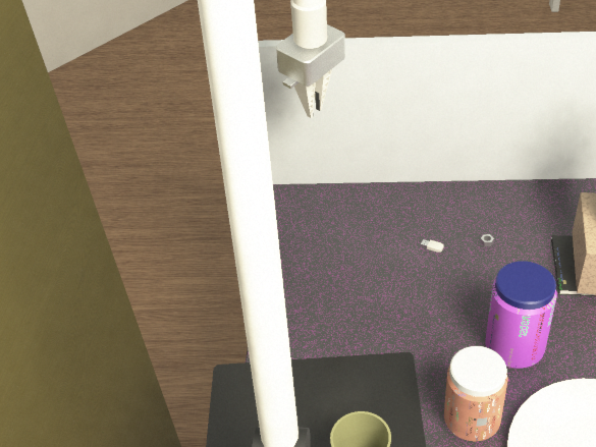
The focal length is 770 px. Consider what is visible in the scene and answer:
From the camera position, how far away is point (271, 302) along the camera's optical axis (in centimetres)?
69.8

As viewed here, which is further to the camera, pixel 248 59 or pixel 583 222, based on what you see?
pixel 583 222

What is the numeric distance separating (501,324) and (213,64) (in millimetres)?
621

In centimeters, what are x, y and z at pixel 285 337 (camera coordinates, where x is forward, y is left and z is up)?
(73.5, 1.2, -10.9)

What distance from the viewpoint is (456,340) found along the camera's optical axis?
1.12 metres

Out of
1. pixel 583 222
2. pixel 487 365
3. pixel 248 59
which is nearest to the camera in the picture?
pixel 248 59

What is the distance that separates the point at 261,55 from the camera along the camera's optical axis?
4.101 feet

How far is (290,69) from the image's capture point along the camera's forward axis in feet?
3.40

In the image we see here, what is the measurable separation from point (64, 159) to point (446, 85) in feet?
2.23

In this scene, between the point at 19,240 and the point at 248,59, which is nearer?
the point at 248,59

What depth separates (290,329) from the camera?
1.17 metres

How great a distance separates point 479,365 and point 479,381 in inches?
0.98

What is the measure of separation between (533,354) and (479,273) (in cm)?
19.9

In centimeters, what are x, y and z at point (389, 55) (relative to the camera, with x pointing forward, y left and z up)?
(123.1, -14.8, 27.1)

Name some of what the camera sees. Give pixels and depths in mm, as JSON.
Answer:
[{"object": "jar", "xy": [521, 313], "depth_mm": 995}]

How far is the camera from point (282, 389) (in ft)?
2.50

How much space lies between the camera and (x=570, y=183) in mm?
1362

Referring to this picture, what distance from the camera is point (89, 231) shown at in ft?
4.89
